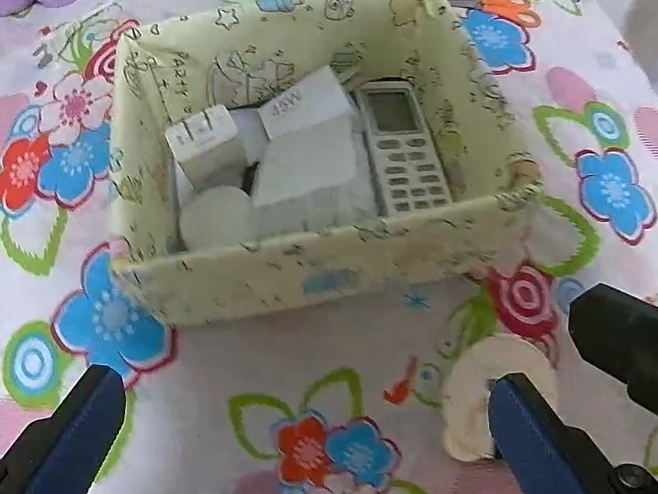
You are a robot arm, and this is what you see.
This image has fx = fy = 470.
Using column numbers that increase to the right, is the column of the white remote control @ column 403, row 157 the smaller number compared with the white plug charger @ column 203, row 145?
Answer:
no
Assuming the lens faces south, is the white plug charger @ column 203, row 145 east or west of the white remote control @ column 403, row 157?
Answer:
east
